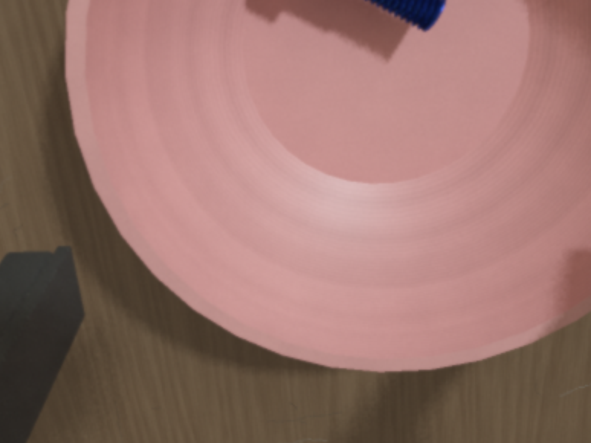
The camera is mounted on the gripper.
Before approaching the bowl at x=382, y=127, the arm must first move 0.01 m to the right and 0.01 m up.
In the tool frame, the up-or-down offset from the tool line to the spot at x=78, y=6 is 0.04 m up.
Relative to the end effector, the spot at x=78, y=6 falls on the left.
